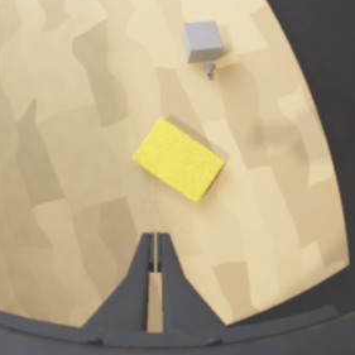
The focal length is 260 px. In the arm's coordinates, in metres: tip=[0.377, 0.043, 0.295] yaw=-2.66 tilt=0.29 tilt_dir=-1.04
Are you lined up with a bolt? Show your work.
Bolt: pixel (209, 71)
Where the gripper would land: (158, 194)
Gap right in the image: about 0.075 m
Gap up in the image: about 0.175 m
Image right, in the arm's axes = (cos(yaw), sin(yaw)) = (cos(-2.66), sin(-2.66)) = (-0.886, -0.463)
Image up, in the arm's axes = (-sin(yaw), cos(yaw)) = (0.463, -0.886)
Move = gap right * image right + gap up * image up = 0.075 * (-0.886, -0.463) + 0.175 * (0.463, -0.886) = (0.015, -0.190) m
New position = tip + move = (0.377, 0.043) + (0.015, -0.190) = (0.392, -0.147) m
Distance to move = sqrt(0.015^2 + (-0.190)^2) = 0.191 m
Lined up (within 0.02 m)? 0.191 >= 0.02, so no
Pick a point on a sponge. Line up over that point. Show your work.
Sponge: pixel (178, 160)
Where the gripper would land: (158, 194)
Gap right in the image: about 0.027 m
Gap up in the image: about 0.048 m
Image right, in the arm's axes = (cos(yaw), sin(yaw)) = (cos(-2.66), sin(-2.66)) = (-0.886, -0.463)
Image up, in the arm's axes = (-sin(yaw), cos(yaw)) = (0.463, -0.886)
Move = gap right * image right + gap up * image up = 0.027 * (-0.886, -0.463) + 0.048 * (0.463, -0.886) = (-0.002, -0.055) m
New position = tip + move = (0.377, 0.043) + (-0.002, -0.055) = (0.375, -0.012) m
Distance to move = sqrt((-0.002)^2 + (-0.055)^2) = 0.055 m
Lined up before moving (within 0.02 m)? 0.055 >= 0.02, so no
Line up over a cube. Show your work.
Cube: pixel (201, 40)
Where the gripper would land: (158, 194)
Gap right in the image: about 0.060 m
Gap up in the image: about 0.206 m
Image right, in the arm's axes = (cos(yaw), sin(yaw)) = (cos(-2.66), sin(-2.66)) = (-0.886, -0.463)
Image up, in the arm's axes = (-sin(yaw), cos(yaw)) = (0.463, -0.886)
Move = gap right * image right + gap up * image up = 0.060 * (-0.886, -0.463) + 0.206 * (0.463, -0.886) = (0.042, -0.210) m
New position = tip + move = (0.377, 0.043) + (0.042, -0.210) = (0.419, -0.167) m
Distance to move = sqrt(0.042^2 + (-0.210)^2) = 0.214 m
Lined up before moving (within 0.02 m)? 0.214 >= 0.02, so no
